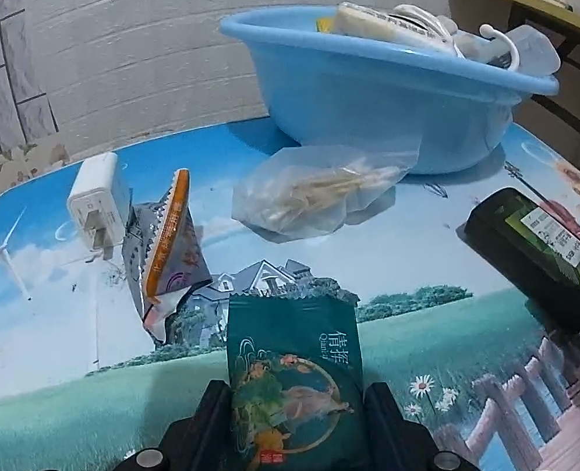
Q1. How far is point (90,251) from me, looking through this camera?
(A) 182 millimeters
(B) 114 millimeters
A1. A

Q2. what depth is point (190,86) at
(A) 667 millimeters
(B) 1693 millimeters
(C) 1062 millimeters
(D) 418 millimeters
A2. A

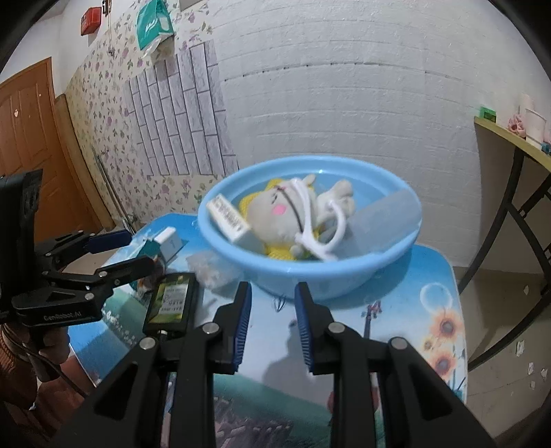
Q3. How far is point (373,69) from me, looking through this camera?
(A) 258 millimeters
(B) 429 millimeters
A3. B

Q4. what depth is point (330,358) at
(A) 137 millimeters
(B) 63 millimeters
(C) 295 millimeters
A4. B

